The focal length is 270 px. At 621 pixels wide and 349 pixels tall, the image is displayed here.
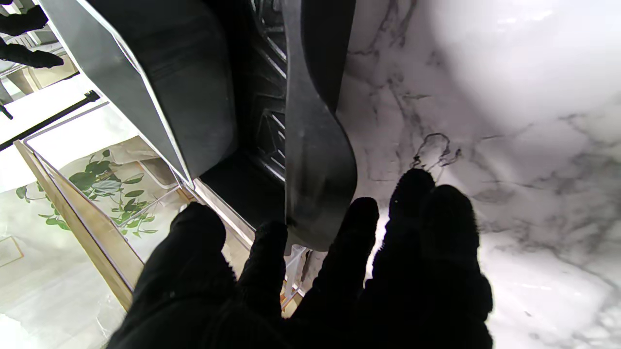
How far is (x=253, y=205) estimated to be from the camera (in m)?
0.259

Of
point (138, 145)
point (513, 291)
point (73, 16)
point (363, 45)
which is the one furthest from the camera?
point (138, 145)

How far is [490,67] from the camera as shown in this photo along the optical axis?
0.098 metres

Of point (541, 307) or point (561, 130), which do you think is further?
point (541, 307)

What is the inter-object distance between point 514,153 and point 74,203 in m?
0.440

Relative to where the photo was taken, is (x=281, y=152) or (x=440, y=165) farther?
(x=281, y=152)

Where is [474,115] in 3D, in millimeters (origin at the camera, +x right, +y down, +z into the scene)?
(72, -30, 112)

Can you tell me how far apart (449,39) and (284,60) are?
9.7 centimetres

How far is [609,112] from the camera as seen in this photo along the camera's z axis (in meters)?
0.082

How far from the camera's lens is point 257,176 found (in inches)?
10.85

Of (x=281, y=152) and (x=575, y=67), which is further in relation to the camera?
(x=281, y=152)

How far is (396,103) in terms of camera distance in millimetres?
133

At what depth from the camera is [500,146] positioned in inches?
4.39

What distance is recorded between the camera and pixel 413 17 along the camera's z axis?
10.6 centimetres

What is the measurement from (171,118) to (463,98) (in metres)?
0.177

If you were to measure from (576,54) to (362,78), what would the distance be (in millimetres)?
81

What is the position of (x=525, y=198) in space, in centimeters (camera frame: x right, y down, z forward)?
(9.8, 0.6, 11.7)

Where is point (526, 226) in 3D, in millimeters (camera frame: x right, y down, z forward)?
(105, 19, 124)

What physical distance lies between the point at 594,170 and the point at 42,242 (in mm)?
1147

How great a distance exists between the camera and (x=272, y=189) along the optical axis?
26.8 cm

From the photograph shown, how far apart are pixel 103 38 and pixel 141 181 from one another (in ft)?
2.447

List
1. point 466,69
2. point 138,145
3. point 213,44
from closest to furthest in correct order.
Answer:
point 466,69 < point 213,44 < point 138,145

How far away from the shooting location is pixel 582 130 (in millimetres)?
90
